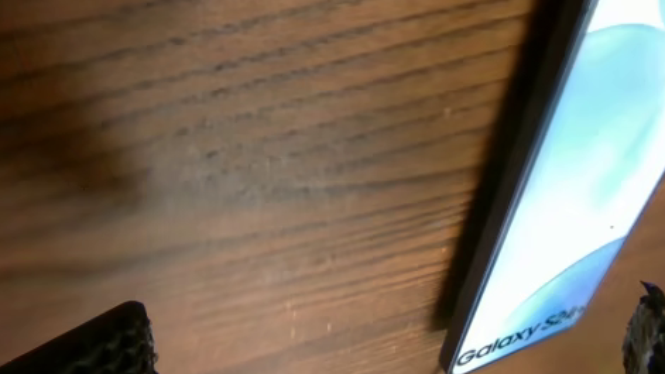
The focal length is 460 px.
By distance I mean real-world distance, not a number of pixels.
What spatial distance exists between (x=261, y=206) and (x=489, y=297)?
0.084 meters

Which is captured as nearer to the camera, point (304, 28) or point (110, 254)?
point (304, 28)

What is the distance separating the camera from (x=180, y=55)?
9.1cm

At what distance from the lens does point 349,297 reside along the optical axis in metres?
0.156

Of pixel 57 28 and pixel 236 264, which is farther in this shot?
pixel 236 264

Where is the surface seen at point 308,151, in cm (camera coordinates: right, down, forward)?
(-0.6, -0.9, 11.4)

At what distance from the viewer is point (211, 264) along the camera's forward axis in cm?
12.8

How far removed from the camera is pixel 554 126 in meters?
0.112

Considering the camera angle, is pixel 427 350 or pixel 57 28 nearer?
pixel 57 28

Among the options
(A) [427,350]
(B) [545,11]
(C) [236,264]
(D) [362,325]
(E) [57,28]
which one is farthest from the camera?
(A) [427,350]

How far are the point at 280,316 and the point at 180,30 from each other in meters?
0.096

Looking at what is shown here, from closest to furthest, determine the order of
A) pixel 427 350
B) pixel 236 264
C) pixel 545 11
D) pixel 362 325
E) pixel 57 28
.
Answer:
pixel 57 28, pixel 545 11, pixel 236 264, pixel 362 325, pixel 427 350

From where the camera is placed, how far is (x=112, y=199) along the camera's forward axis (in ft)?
0.353

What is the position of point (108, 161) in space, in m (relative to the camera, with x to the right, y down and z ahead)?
(-0.047, -0.005, 0.101)

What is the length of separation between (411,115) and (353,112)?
1.6 cm

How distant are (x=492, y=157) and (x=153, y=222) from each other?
0.095 metres

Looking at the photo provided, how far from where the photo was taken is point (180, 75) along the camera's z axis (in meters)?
0.094

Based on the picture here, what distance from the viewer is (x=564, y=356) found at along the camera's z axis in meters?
0.250

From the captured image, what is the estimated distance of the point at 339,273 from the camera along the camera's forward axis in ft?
0.482

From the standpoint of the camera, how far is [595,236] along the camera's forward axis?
15.6 centimetres

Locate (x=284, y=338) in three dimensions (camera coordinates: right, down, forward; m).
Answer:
(-0.016, 0.051, 0.159)

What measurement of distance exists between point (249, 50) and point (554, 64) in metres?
0.071
